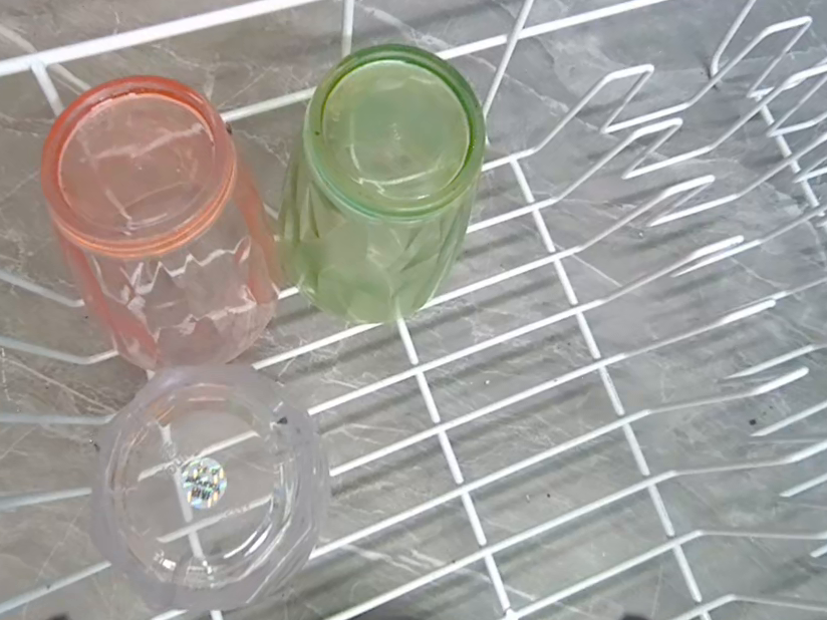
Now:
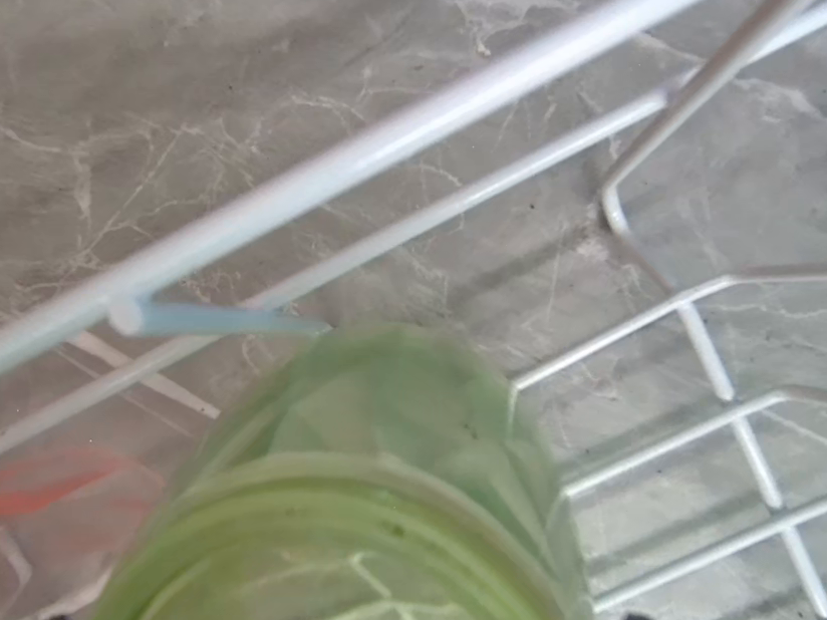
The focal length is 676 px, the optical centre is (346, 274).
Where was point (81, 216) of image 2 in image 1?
[205, 99]
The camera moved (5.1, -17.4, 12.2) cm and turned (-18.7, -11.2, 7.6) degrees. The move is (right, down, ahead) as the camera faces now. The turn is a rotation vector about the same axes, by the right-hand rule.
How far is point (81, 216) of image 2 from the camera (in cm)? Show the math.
Match in image 1: (205, 99)
Lens distortion: small, but non-square pixels can throw off triangulation
Depth by eye ≈ 19.6 cm
